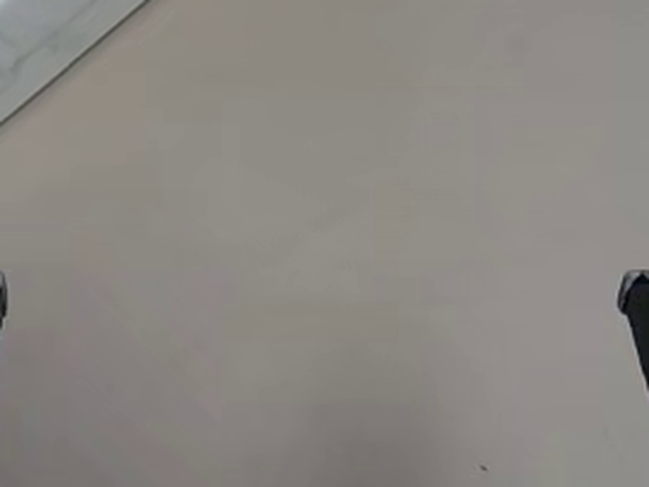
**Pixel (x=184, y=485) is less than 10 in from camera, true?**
yes

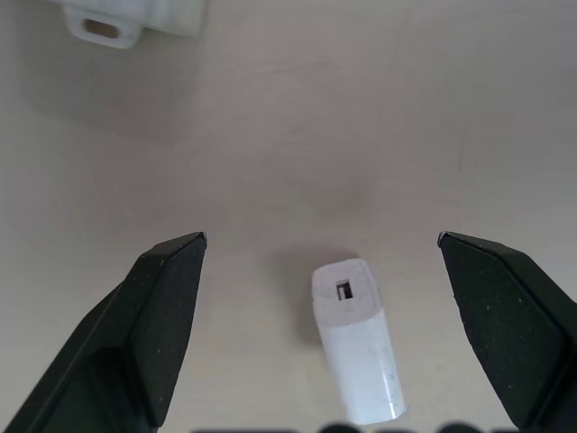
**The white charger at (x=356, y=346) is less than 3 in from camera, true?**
no

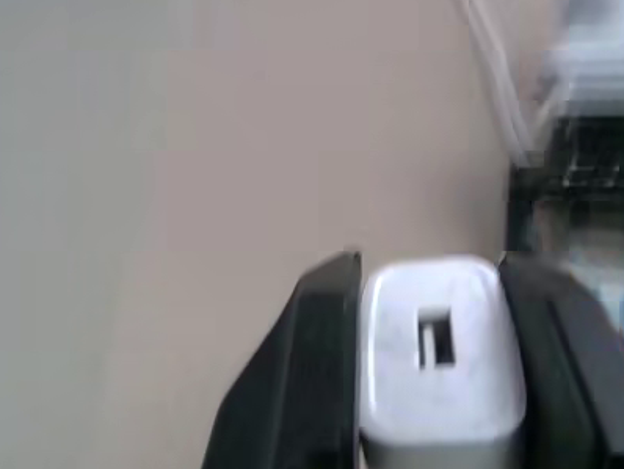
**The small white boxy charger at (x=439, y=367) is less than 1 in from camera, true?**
no

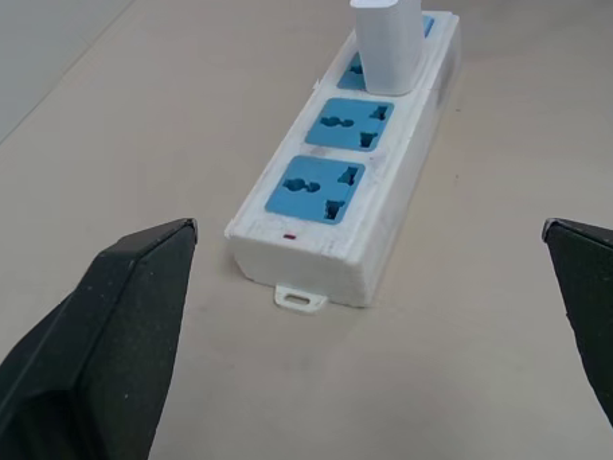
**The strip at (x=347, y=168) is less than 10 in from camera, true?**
yes

